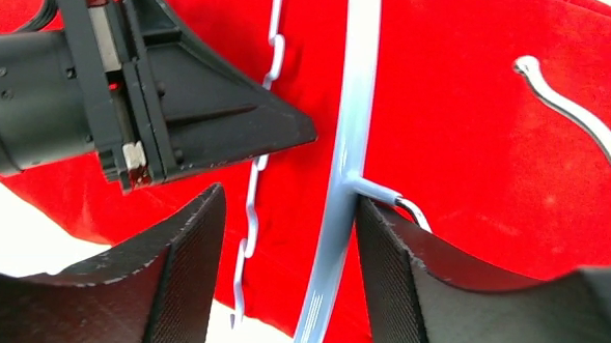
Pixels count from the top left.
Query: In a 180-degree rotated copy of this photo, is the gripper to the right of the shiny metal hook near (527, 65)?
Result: Yes
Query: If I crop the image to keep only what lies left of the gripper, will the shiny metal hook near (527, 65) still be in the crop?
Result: No
